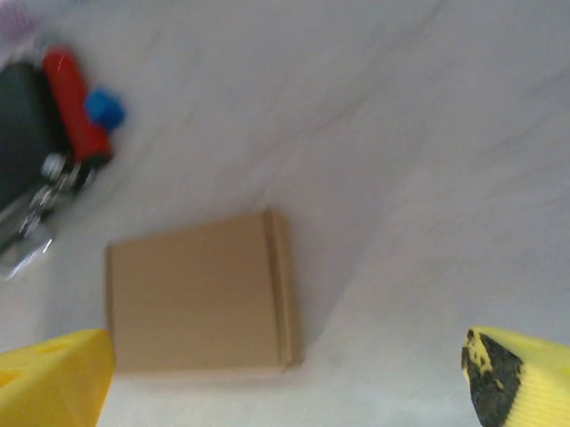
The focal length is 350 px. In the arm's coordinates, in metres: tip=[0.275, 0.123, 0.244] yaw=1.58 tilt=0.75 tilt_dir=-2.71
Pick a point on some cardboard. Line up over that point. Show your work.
Cardboard: pixel (200, 297)
Where the gripper would land: (381, 305)
Error right in the image ≈ -0.159 m
Error up in the image ≈ 0.008 m
Image right, in the arm's axes = (cos(yaw), sin(yaw)) = (cos(1.58), sin(1.58)) = (-0.009, 1.000)
Image up, in the arm's axes = (-sin(yaw), cos(yaw)) = (-1.000, -0.009)
Move = error right × image right + error up × image up = -0.159 × (-0.009, 1.000) + 0.008 × (-1.000, -0.009) = (-0.007, -0.159) m
Target = tip + move = (0.275, 0.123) + (-0.007, -0.159) = (0.268, -0.036) m
Distance to move = √((-0.007)² + (-0.159)²) = 0.159 m
Lined up already (within 0.02 m)? 0.159 ≥ 0.02, so no
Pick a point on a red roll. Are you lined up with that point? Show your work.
Red roll: pixel (90, 141)
Where the gripper would land: (381, 305)
Error right in the image ≈ -0.335 m
Error up in the image ≈ 0.200 m
Image right, in the arm's axes = (cos(yaw), sin(yaw)) = (cos(1.58), sin(1.58)) = (-0.009, 1.000)
Image up, in the arm's axes = (-sin(yaw), cos(yaw)) = (-1.000, -0.009)
Move = error right × image right + error up × image up = -0.335 × (-0.009, 1.000) + 0.200 × (-1.000, -0.009) = (-0.197, -0.337) m
Target = tip + move = (0.275, 0.123) + (-0.197, -0.337) = (0.078, -0.214) m
Distance to move = √((-0.197)² + (-0.337)²) = 0.390 m
Lined up (within 0.02 m)? 0.390 ≥ 0.02, so no
